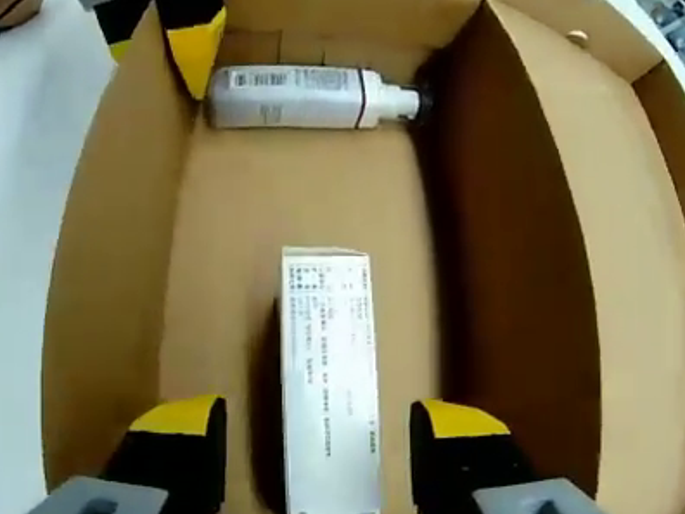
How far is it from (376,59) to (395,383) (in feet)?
0.562

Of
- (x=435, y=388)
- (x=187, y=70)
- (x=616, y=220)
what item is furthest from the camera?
(x=435, y=388)

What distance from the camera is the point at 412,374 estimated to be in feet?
0.566

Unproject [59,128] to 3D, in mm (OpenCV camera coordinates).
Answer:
(-187, -85, 178)

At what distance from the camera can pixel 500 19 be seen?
134 mm

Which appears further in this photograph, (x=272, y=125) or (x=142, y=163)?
(x=272, y=125)

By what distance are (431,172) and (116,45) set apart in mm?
183

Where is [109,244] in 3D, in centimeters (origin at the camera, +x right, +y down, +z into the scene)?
(-7.7, -0.3, 10.4)

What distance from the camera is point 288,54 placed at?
0.174 meters

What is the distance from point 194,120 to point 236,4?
0.242 ft

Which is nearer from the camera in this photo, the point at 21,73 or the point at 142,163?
the point at 142,163

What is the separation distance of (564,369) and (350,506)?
0.279ft

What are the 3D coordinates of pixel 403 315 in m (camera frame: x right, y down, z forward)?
(0.031, 0.030, 0.180)

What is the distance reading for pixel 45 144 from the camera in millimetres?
173

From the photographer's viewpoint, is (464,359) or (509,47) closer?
(509,47)

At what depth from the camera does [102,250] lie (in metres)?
0.099

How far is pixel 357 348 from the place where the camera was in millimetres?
108

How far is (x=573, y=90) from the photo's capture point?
0.136m

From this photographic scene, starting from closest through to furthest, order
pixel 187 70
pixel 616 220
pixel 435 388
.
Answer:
1. pixel 616 220
2. pixel 187 70
3. pixel 435 388

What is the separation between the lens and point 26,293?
0.147m

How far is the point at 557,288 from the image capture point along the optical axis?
11.6 cm

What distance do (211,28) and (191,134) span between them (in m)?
0.071

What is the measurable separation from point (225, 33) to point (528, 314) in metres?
0.193
